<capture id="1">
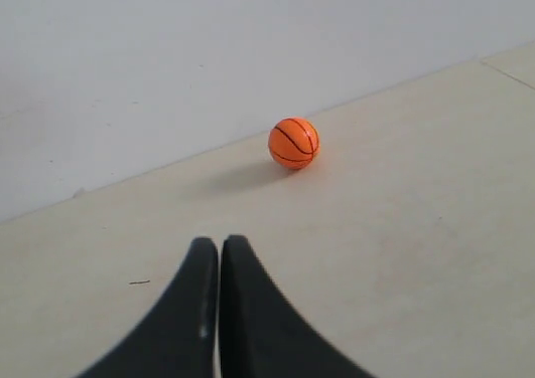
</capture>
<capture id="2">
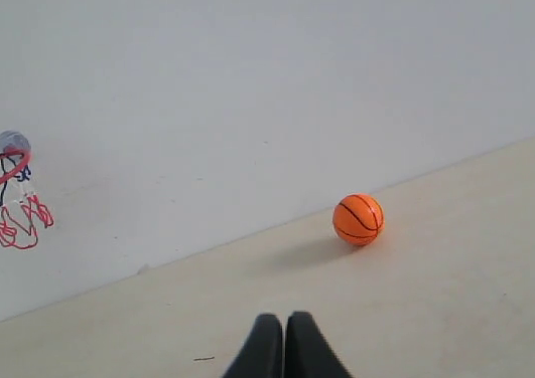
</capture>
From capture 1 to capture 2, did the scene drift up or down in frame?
down

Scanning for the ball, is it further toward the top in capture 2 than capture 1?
no

